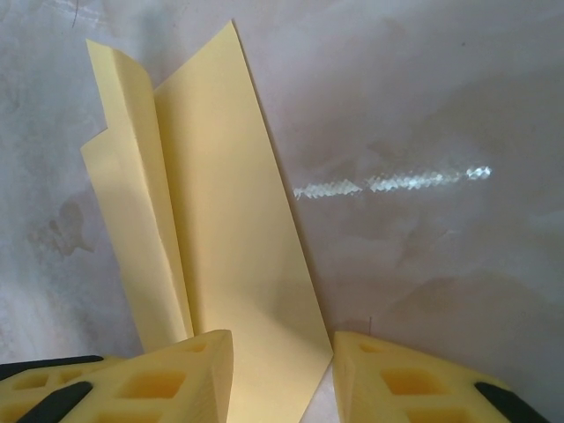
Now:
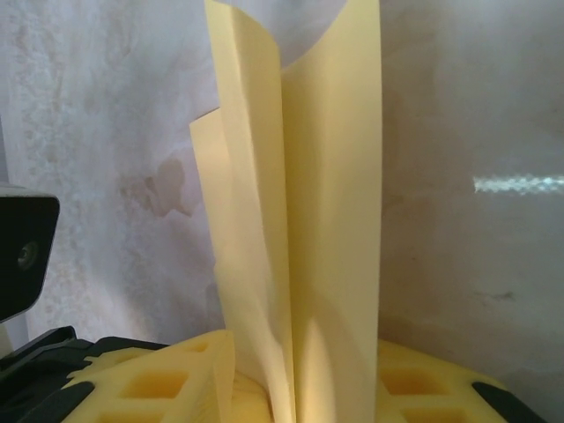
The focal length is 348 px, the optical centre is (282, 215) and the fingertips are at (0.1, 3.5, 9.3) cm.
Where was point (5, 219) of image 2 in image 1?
out of view
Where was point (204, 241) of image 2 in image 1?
[107, 271]
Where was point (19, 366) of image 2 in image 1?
out of view
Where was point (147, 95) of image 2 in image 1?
[41, 146]
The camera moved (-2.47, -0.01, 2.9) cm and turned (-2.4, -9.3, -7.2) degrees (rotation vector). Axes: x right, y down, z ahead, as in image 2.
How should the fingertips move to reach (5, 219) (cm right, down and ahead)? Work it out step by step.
Same point in image 1: out of view, so can't triangulate
Depth ≈ 9.4 cm
Right of the camera = (x − centre x) × depth ÷ focal length = (5 − 282) × 9.4 ÷ 348 = -7.5 cm
Down from the camera = (y − centre y) × depth ÷ focal length = (219 − 215) × 9.4 ÷ 348 = 0.1 cm
From the fingertips = (right, down, depth) − fingertips = (-7.5, 0.1, 9.4) − (0.1, 3.5, 9.3) = (-7.6, -3.4, 0.1) cm
Between the fingers? no
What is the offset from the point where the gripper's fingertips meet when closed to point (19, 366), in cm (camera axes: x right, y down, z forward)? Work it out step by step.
Same point in image 1: out of view, so can't triangulate
Depth ≈ 11.2 cm
Right of the camera = (x − centre x) × depth ÷ focal length = (19 − 282) × 11.2 ÷ 348 = -8.5 cm
Down from the camera = (y − centre y) × depth ÷ focal length = (366 − 215) × 11.2 ÷ 348 = 4.9 cm
From the fingertips = (right, down, depth) − fingertips = (-8.5, 4.9, 11.2) − (0.1, 3.5, 9.3) = (-8.6, 1.4, 1.9) cm
Between the fingers? no
